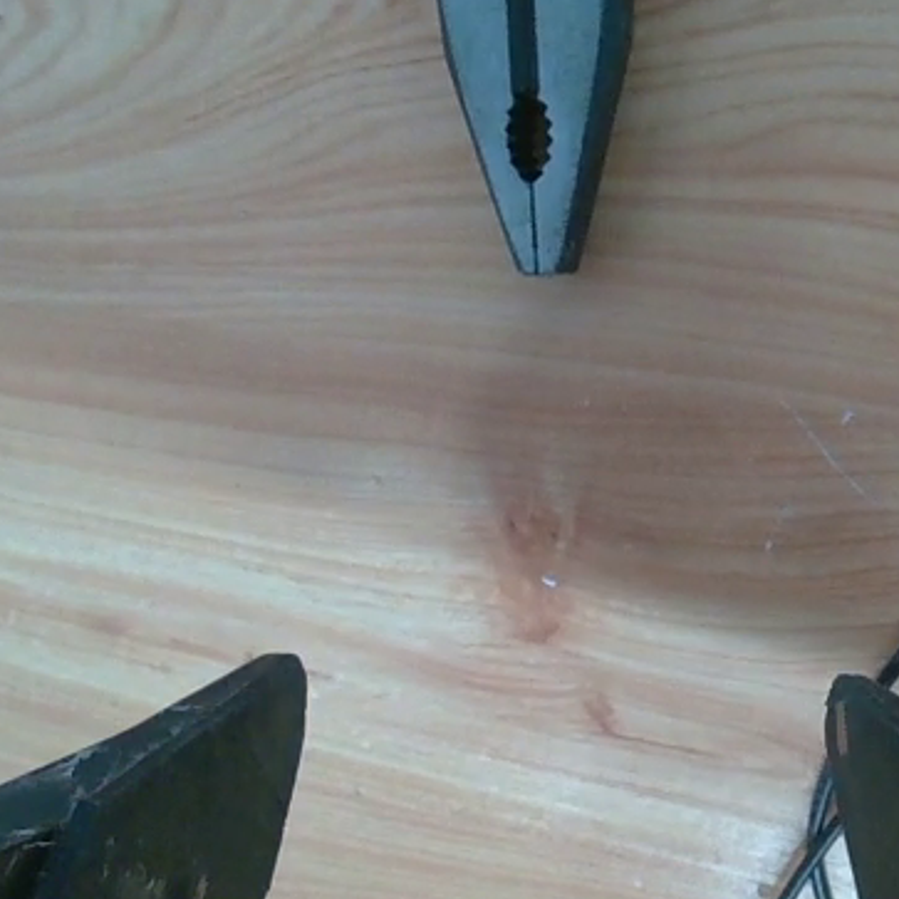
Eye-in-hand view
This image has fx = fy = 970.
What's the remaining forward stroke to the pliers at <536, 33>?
6.9 cm

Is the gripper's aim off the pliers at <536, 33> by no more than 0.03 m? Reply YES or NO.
NO

